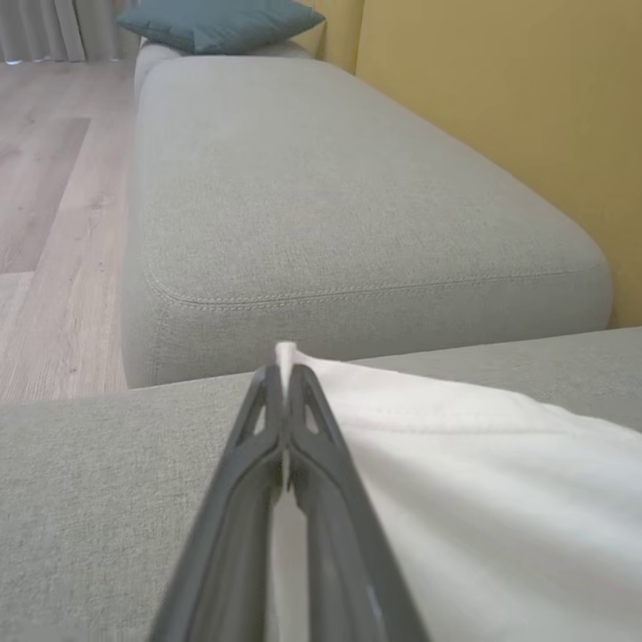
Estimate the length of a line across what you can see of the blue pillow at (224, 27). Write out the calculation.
Actual size: about 60.5 cm
Edge pixels: (121, 27), (312, 27)
Size in pixels = 312 - 121 = 191 px
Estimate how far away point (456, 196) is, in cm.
52.8
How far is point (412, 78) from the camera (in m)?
0.962
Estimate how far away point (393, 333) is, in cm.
43.6
